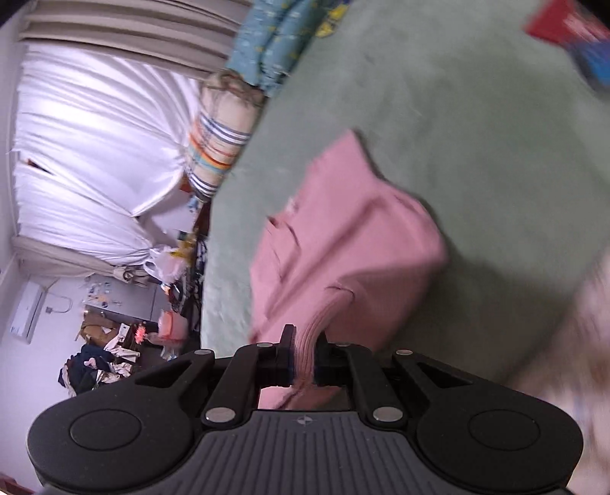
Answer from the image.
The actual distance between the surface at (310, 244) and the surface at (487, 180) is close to 12.1 inches.
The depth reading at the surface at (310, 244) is 19.1 inches.
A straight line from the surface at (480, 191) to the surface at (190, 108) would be 75.7 inches long.
